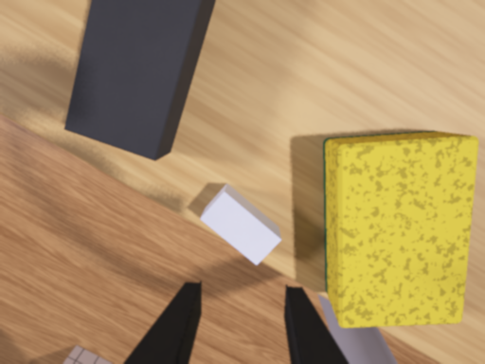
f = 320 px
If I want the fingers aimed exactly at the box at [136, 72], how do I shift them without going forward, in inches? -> left: 2.2; up: 3.3
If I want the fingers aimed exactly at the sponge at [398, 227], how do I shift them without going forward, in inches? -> right: 3.2; up: 0.1
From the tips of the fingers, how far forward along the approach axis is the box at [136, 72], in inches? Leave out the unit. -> 2.8
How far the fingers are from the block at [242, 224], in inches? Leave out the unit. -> 3.3
